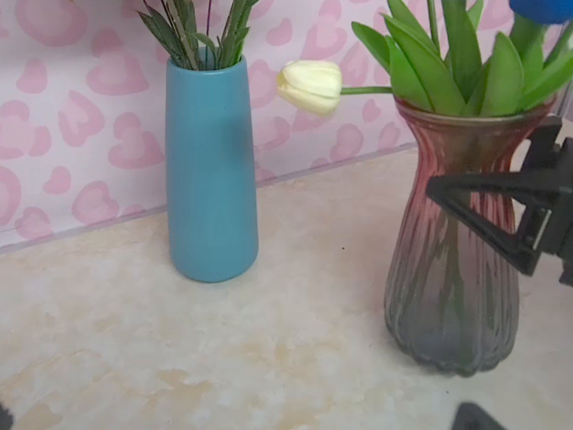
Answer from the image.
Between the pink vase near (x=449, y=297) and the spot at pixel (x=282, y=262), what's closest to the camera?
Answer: the pink vase near (x=449, y=297)
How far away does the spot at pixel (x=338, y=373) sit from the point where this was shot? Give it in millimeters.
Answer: 422 mm
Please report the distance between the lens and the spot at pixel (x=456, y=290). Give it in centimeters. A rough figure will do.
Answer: 38 cm
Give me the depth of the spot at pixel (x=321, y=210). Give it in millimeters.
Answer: 600 mm
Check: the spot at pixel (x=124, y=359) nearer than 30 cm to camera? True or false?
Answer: false
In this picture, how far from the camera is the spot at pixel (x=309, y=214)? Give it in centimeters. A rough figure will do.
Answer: 59 cm
